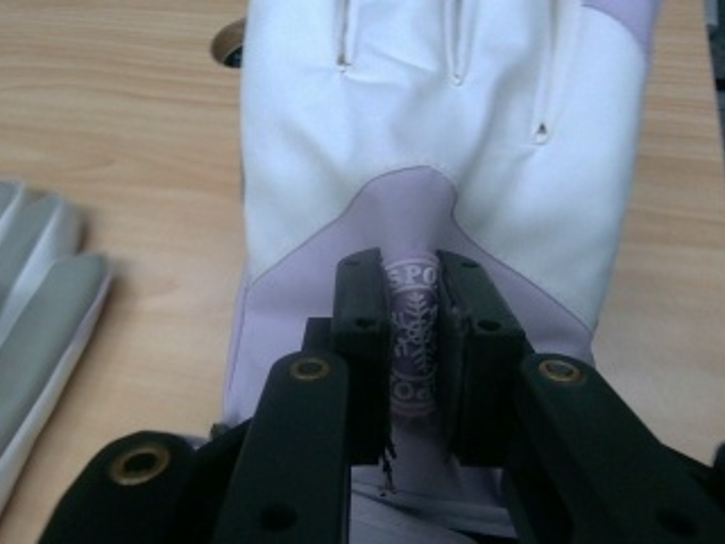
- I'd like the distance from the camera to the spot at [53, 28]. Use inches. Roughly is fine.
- I'd estimate 13 inches.
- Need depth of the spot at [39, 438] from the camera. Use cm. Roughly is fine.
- Close to 19 centimetres.
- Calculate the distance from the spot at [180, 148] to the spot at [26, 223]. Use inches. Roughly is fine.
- Just about 3 inches.
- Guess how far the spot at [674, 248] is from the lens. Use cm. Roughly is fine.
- I'd say 20 centimetres.
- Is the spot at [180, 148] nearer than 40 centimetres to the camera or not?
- Yes
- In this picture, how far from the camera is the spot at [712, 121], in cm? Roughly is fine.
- 23 centimetres from the camera.
